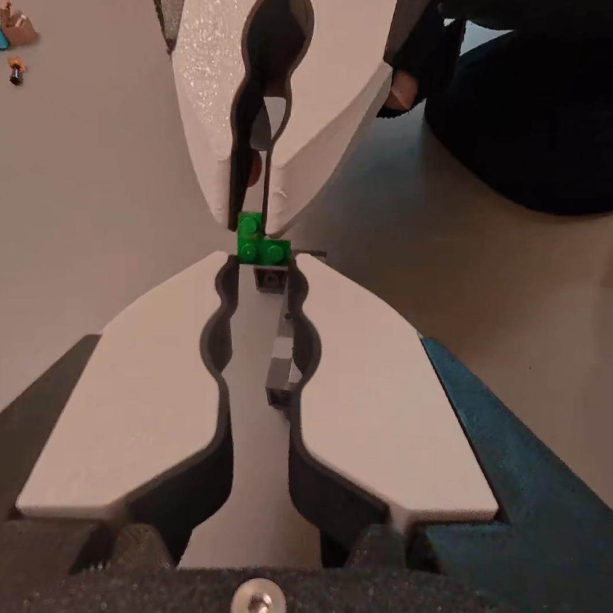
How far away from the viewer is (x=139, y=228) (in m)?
0.241

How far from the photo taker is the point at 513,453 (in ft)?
0.247

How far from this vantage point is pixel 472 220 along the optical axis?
0.779ft

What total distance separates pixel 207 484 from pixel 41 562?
2.4cm

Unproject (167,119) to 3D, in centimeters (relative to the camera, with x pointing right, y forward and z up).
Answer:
(-9.0, 28.4, 12.0)

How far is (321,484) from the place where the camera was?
71 mm

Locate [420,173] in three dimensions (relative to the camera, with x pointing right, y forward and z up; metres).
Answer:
(0.060, 0.254, 0.073)

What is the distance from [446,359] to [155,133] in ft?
0.826

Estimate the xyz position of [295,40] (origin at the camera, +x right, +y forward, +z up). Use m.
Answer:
(-0.005, 0.169, 0.100)

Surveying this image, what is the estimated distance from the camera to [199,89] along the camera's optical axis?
130 mm

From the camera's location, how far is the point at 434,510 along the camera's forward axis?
6.6 cm

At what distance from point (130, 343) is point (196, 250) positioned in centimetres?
15.1

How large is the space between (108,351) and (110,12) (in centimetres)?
38.0

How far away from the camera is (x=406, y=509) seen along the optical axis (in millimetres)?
66

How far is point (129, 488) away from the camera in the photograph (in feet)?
0.208

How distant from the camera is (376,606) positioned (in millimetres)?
51
